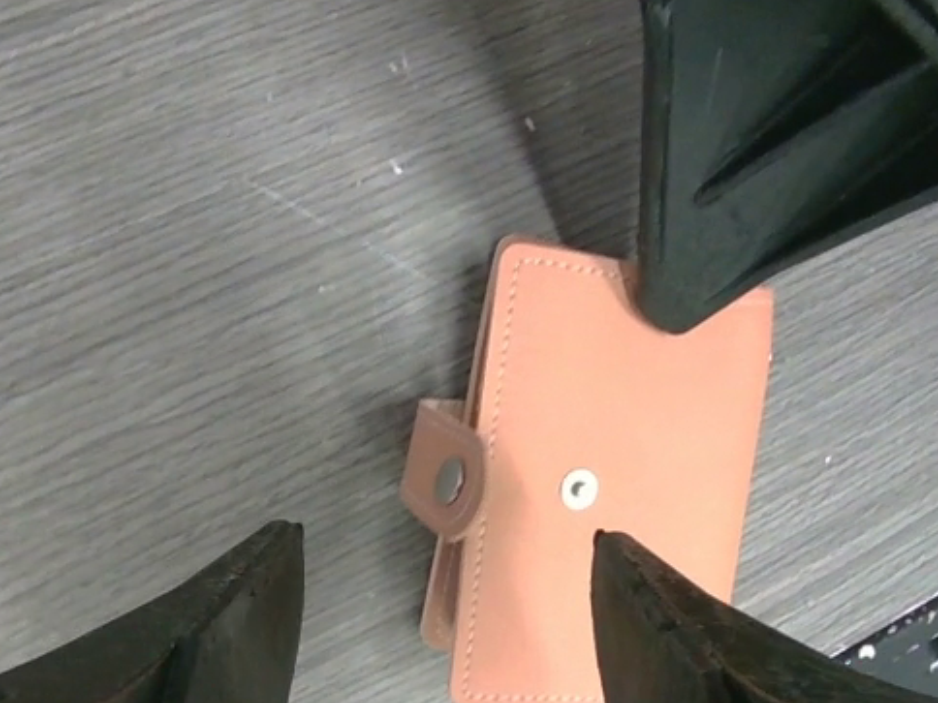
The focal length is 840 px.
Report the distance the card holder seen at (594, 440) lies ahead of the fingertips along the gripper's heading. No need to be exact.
4 centimeters

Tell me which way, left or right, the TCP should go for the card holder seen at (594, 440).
Right

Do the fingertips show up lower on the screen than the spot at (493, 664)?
No

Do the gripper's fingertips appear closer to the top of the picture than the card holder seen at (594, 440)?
No

